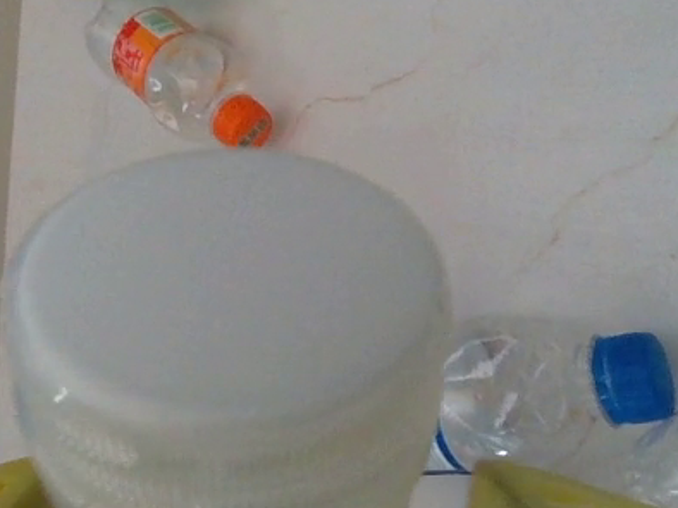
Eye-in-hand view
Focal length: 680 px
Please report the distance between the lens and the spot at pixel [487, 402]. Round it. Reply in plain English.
Around 0.25 meters.
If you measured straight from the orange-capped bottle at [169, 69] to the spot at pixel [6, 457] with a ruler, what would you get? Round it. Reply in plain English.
Close to 0.47 meters.
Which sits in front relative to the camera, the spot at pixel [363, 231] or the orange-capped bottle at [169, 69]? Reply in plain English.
Closer: the spot at pixel [363, 231]
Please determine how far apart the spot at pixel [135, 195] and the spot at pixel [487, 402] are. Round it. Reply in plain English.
Just about 0.20 meters.
